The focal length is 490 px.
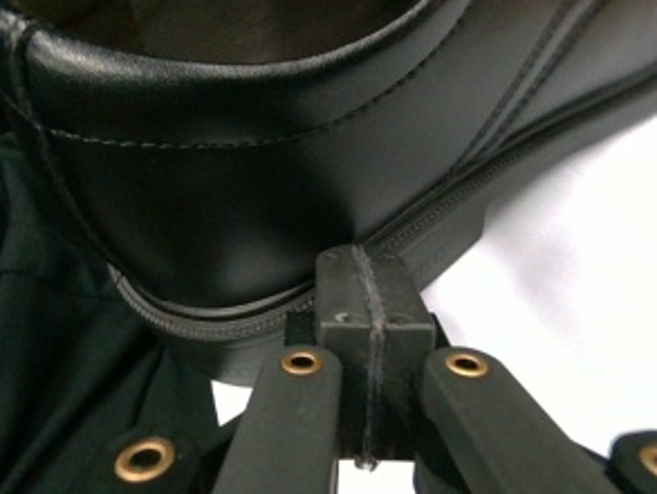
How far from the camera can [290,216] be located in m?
0.10

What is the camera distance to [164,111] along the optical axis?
7.4cm

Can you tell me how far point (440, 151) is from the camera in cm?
12.0

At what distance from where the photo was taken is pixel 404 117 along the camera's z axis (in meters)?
0.10

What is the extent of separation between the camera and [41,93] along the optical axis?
75mm

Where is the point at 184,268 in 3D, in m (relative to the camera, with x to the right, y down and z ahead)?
(-0.031, 0.005, 0.105)

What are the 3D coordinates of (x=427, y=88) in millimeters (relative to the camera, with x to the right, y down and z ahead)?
(19, -30, 95)

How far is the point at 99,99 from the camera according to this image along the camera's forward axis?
0.240 ft

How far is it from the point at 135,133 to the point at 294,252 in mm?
45

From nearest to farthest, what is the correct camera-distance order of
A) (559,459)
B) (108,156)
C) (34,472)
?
(559,459)
(108,156)
(34,472)

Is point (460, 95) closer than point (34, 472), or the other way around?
point (460, 95)

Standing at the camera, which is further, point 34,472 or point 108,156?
point 34,472

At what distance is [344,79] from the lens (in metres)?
0.08

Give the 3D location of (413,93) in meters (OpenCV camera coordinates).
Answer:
(0.016, -0.029, 0.093)

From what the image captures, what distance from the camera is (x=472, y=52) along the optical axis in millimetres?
96

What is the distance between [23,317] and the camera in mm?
239

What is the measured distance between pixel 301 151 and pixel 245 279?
38 millimetres

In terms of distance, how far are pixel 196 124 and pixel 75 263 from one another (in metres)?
0.23

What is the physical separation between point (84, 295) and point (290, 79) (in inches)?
9.30

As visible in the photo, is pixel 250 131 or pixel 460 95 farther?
pixel 460 95

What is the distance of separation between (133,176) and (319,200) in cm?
4.1

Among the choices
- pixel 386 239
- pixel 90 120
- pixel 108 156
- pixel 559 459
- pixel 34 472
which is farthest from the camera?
pixel 34 472
